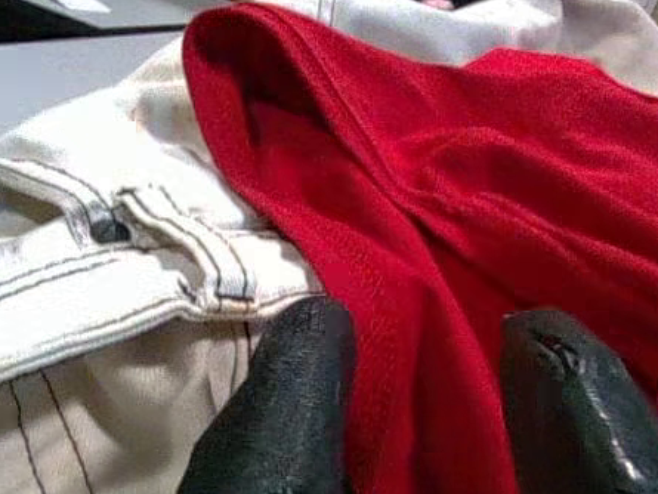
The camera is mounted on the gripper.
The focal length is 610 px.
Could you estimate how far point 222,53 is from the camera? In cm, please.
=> roughly 18.2 cm
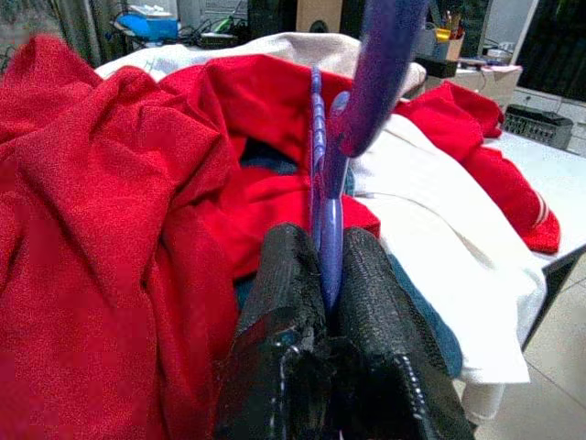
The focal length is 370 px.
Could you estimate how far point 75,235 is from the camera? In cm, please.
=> roughly 15.6 cm
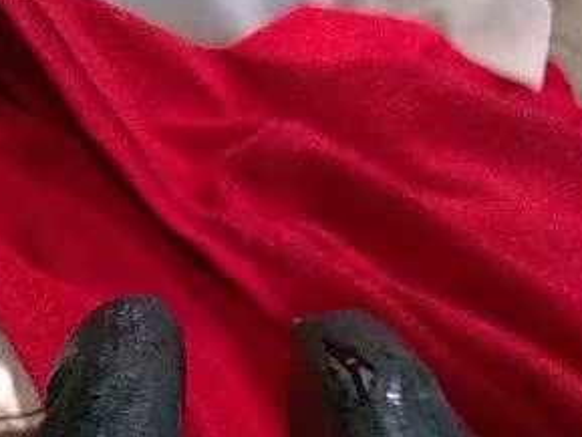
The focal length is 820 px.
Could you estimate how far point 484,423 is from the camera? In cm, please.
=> roughly 13.3 cm
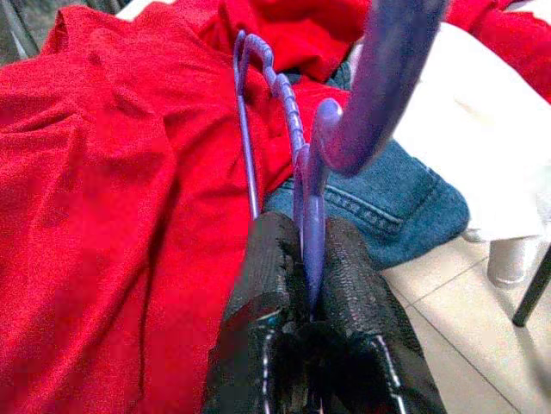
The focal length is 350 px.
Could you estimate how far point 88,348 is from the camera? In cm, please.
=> roughly 14.7 cm
